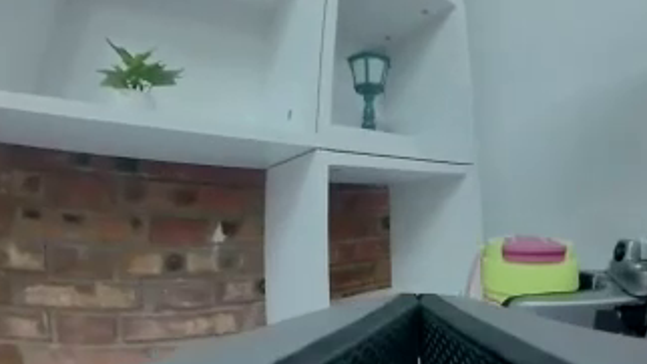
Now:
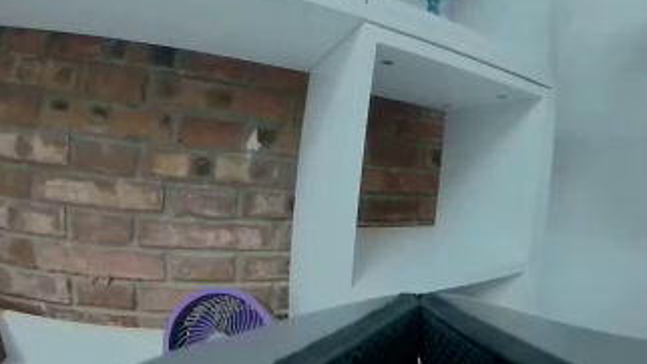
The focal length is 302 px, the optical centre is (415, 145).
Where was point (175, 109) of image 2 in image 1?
[143, 211]
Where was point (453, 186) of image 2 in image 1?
[403, 252]
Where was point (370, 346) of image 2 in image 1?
on the gripper
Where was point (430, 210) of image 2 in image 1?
[386, 272]
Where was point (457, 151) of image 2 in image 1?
[403, 221]
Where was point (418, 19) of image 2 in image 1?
[361, 136]
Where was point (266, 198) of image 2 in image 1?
[235, 284]
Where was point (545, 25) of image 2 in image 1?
[464, 111]
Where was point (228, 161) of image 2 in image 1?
[197, 255]
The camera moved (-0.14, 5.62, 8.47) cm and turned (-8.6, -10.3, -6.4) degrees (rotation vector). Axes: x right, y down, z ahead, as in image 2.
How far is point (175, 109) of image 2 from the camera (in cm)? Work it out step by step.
In image 1: (143, 211)
Lens distortion: too large to triangulate
Depth ≈ 42.3 cm
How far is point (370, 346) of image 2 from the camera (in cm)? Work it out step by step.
In image 1: it moves with the camera, so can't triangulate
Depth ≈ 7.8 cm
